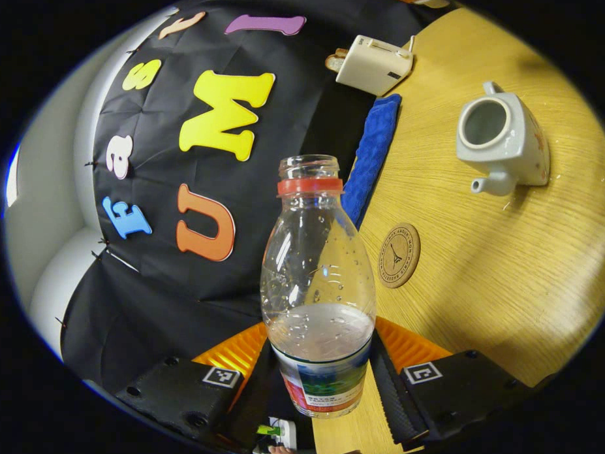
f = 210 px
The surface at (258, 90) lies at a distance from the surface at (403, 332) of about 697 millimeters.
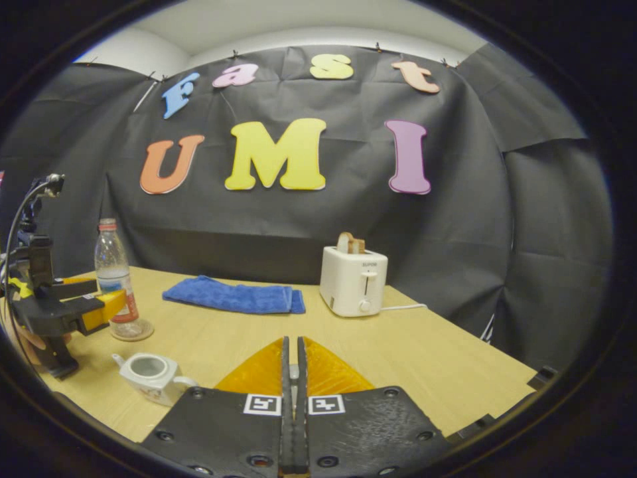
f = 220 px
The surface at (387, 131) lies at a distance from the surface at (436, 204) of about 346 millimeters.
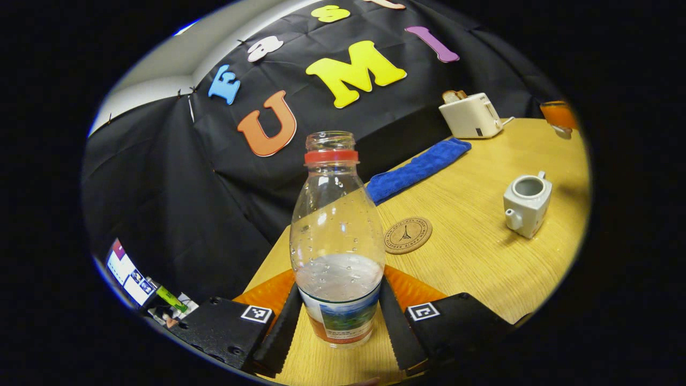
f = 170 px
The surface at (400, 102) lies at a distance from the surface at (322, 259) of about 639 millimeters.
